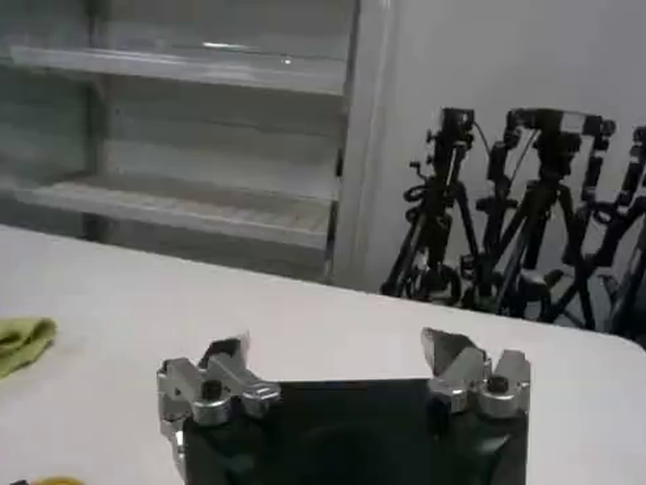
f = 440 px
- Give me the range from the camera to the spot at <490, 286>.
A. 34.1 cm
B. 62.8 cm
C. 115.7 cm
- C
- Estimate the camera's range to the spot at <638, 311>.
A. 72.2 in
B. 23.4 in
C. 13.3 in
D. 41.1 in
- D
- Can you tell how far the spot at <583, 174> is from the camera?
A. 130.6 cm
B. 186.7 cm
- A
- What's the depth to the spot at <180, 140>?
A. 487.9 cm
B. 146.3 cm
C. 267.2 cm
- B
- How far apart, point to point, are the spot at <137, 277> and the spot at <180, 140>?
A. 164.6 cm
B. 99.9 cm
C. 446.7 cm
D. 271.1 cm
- B
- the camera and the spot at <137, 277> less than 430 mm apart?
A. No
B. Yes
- A
